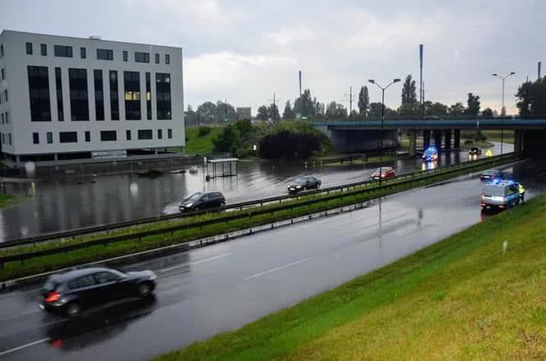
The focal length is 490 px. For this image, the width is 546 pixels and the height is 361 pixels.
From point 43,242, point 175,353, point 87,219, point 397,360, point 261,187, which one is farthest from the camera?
point 261,187

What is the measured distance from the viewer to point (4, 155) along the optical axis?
78500 millimetres

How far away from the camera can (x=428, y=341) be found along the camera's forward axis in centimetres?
955

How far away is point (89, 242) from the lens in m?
22.7

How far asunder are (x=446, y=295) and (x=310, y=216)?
20182mm

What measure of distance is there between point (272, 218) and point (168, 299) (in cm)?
1459

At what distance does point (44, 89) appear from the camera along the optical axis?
6681cm

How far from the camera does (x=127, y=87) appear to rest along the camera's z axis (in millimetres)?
74875

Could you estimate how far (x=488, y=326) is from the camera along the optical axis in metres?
9.72

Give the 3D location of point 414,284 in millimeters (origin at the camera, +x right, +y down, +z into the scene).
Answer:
(4446, 3247, 15383)

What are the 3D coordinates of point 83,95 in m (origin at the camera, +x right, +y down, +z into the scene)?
(-27.13, -12.12, 70.25)

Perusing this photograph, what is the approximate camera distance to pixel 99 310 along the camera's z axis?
52.5ft

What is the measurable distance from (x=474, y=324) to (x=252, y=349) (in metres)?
5.06

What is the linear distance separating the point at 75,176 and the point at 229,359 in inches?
2194

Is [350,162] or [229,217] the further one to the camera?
[350,162]

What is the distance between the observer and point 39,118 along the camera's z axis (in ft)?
220

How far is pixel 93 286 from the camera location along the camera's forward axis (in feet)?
52.1

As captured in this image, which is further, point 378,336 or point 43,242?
point 43,242

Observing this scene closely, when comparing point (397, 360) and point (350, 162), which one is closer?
point (397, 360)

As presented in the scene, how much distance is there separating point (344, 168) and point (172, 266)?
169 ft

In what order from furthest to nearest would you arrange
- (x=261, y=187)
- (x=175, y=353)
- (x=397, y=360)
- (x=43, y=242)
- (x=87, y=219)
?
1. (x=261, y=187)
2. (x=87, y=219)
3. (x=43, y=242)
4. (x=175, y=353)
5. (x=397, y=360)

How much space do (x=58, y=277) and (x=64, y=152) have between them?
58342 mm

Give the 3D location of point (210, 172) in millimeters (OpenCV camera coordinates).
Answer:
(-8411, -1100, 65625)
